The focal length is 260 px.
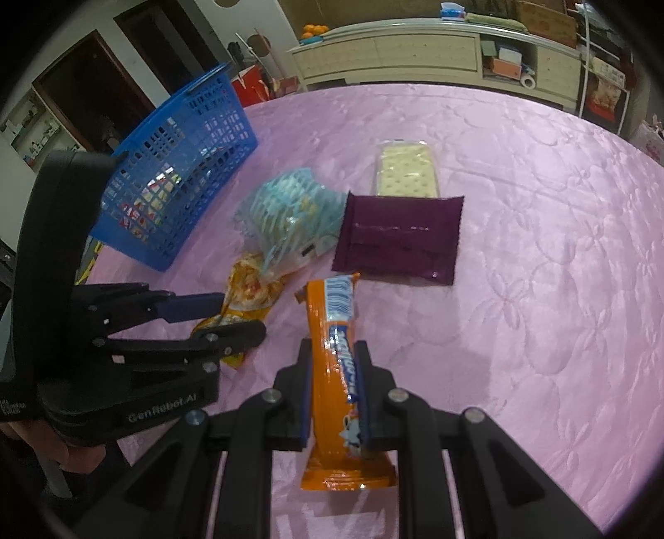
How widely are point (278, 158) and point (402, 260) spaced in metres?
0.203

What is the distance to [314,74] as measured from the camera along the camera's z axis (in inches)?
47.85

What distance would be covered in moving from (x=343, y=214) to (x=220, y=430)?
0.140 m

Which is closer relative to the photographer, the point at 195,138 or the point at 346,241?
the point at 346,241

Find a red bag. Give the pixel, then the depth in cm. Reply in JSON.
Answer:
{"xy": [249, 89], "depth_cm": 121.1}

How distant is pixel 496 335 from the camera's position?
118mm

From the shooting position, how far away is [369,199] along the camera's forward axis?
0.508 ft

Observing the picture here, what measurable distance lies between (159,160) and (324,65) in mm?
1534

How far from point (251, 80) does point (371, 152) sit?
1664 millimetres

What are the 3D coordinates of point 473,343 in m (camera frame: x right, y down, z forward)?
(0.076, 0.033, 0.120)

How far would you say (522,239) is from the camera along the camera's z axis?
0.443 feet

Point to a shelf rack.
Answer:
(602, 83)

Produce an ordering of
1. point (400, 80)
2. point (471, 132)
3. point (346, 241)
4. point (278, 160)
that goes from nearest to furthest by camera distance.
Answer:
point (346, 241)
point (471, 132)
point (278, 160)
point (400, 80)

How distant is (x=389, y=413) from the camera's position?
0.236 ft

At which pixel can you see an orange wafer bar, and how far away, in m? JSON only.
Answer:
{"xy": [336, 332], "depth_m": 0.105}

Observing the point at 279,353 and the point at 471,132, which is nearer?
the point at 279,353

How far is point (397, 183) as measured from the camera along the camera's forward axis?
171 millimetres

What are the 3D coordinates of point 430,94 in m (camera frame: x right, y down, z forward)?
(0.126, -0.244, 0.246)

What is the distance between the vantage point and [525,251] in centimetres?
13.1

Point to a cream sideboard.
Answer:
(415,50)

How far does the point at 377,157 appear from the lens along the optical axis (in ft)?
0.693
